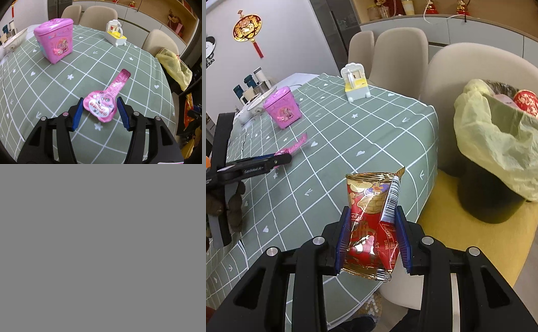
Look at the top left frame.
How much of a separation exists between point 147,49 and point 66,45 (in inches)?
13.06

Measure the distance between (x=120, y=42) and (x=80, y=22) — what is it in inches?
29.36

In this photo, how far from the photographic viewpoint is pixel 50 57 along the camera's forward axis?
139 mm

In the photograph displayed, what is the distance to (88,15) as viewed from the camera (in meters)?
0.611

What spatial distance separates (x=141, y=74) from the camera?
184 millimetres

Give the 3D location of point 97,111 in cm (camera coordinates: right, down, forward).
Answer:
(-0.4, 4.4, 10.5)

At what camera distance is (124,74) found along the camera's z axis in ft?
0.428

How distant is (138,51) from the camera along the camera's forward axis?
0.251m

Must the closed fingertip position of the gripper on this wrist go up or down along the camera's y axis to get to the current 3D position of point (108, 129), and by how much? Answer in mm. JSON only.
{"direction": "down", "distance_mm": 44}

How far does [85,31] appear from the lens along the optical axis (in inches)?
10.92

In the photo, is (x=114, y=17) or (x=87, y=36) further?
(x=114, y=17)

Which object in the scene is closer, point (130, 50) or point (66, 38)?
point (66, 38)

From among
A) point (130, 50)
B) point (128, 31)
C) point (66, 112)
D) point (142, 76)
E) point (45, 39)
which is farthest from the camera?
point (128, 31)

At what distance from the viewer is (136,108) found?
0.131 m

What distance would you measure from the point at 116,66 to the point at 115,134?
147mm

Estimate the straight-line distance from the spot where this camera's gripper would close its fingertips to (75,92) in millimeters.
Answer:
46

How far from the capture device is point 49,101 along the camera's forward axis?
0.113 m

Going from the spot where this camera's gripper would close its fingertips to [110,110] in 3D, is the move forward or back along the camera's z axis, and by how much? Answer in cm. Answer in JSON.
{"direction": "back", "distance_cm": 2.7}

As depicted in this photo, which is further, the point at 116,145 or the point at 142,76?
the point at 142,76

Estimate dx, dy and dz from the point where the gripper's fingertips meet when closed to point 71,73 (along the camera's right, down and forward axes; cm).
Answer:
(-5.9, -5.0, 2.2)

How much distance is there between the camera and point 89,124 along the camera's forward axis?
0.107 meters

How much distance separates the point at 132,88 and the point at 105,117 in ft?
0.293

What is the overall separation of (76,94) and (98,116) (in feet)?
0.182

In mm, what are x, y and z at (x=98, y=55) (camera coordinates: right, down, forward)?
(-5, -63, 195)

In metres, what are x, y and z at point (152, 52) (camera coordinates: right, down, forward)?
(0.259, -0.137, 0.299)

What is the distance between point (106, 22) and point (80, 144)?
2.839 feet

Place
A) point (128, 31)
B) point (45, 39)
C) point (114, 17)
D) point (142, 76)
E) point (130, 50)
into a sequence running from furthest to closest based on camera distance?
point (128, 31), point (114, 17), point (130, 50), point (142, 76), point (45, 39)
